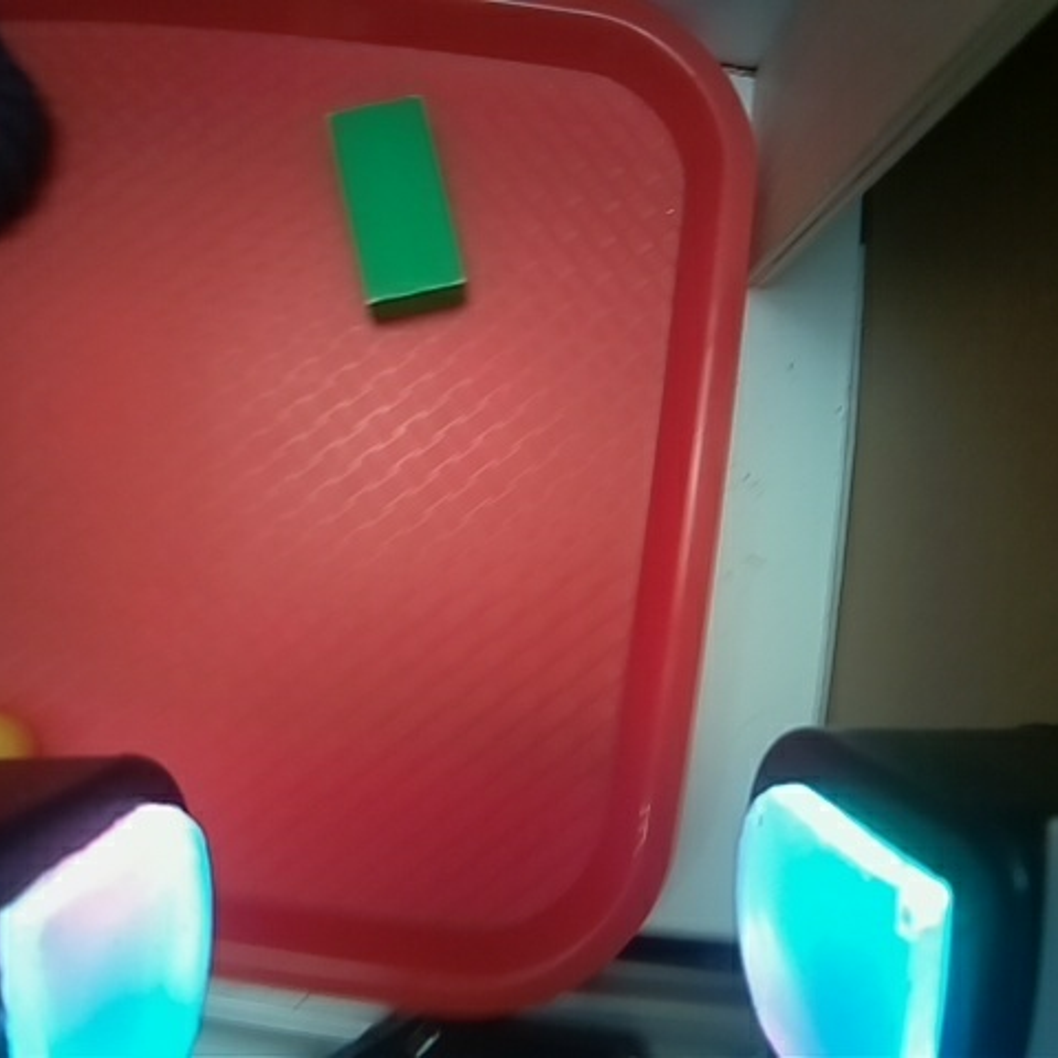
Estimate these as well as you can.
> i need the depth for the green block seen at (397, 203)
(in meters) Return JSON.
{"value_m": 0.223}
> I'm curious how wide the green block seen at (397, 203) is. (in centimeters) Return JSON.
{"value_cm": 3.2}
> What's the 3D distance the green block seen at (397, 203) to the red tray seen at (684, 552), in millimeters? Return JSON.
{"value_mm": 137}
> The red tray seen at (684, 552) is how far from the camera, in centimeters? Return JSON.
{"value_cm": 21.2}
